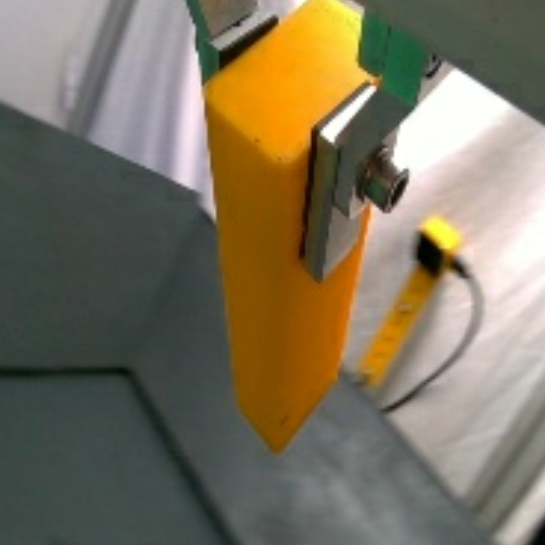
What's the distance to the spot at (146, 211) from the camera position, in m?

Close to 0.618 metres.

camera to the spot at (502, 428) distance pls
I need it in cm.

The depth is 56.7 centimetres.

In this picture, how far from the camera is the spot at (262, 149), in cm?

I'd estimate 11.3 centimetres.

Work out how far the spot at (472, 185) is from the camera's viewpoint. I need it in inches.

Around 24.3 inches.

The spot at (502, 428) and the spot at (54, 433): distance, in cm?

My estimate is 50.8 centimetres.

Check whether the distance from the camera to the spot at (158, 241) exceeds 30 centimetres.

yes

